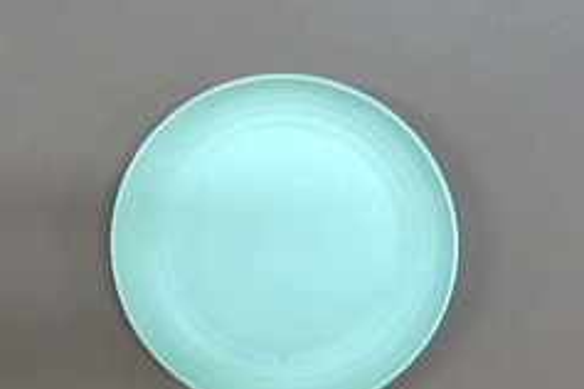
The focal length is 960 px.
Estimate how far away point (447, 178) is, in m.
0.619
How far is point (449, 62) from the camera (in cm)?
59.9
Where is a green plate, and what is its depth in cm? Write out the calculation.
Position in the image: (282, 235)
Edge pixels: (112, 244), (457, 244)
Apparent size = 457 − 112 = 345 px
Real size ≈ 22.4 cm
Depth = focal length × real size ÷ apparent size = 960 × 22.4 ÷ 345 = 62.3 cm
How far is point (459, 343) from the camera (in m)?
0.649
